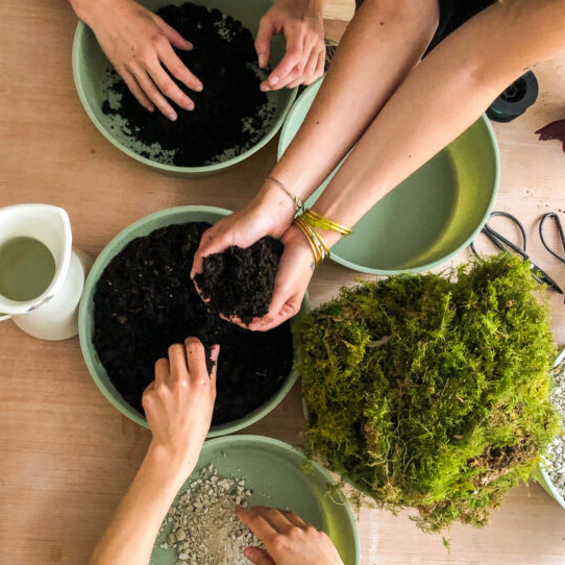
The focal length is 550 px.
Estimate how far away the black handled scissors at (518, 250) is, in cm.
96.6
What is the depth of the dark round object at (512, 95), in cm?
95.0
